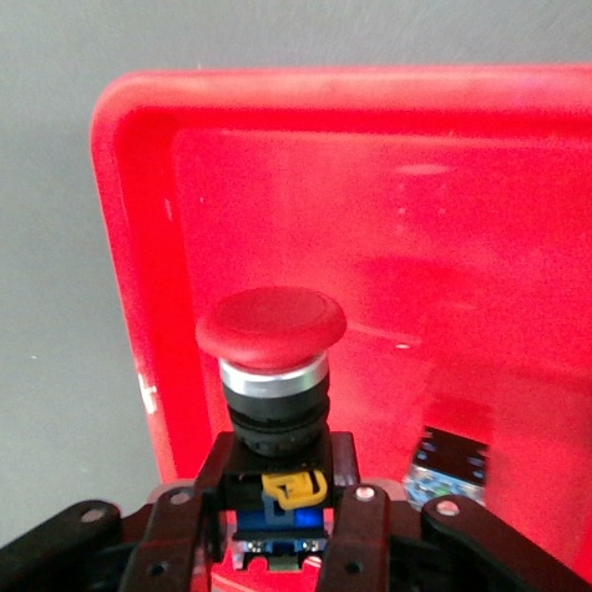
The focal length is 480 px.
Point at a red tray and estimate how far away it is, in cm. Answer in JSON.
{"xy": [505, 223], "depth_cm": 19.3}
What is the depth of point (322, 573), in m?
0.09
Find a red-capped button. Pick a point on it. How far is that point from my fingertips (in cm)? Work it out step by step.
Where the fingertips would meet: at (286, 480), depth ≈ 16.4 cm
Red-capped button: at (269, 329), depth ≈ 12.1 cm
Ahead = object depth - fingertip depth = 12.1 - 16.4 = -4.3 cm
Right of the fingertips ≈ -0.1 cm
Down from the fingertips ≈ -5.4 cm
Distance = sqrt(ahead^2 + right^2 + down^2) = sqrt((-4.3)^2 + (-0.1)^2 + (-5.4)^2) = 6.9 cm
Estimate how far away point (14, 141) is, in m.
0.28
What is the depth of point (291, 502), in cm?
12.1
